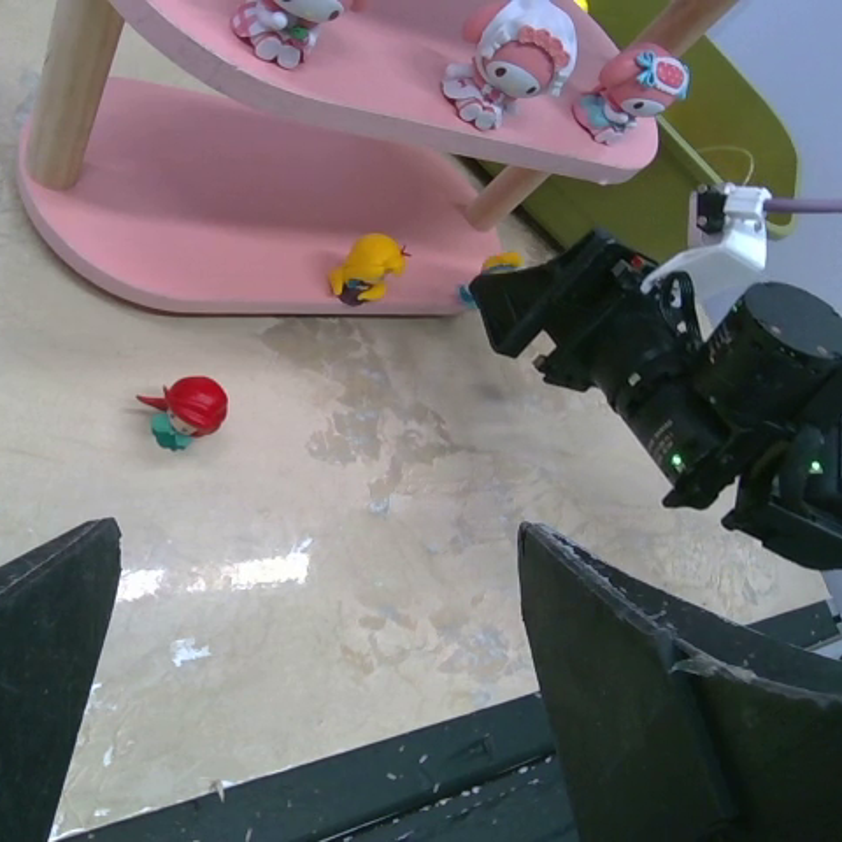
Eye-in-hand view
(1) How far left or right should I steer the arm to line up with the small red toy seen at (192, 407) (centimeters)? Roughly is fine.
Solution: 8 cm to the left
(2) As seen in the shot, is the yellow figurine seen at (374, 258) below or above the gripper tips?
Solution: above
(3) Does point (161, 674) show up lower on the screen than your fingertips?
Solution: yes
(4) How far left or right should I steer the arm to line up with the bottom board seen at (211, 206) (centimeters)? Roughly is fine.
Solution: 8 cm to the left
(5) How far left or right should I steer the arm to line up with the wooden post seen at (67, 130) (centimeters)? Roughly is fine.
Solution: 14 cm to the left
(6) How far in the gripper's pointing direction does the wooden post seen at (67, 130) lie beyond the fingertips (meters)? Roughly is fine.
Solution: 0.28 m
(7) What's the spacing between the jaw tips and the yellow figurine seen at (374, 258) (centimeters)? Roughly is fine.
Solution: 33 cm
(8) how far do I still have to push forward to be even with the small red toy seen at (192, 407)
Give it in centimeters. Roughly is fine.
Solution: 17 cm
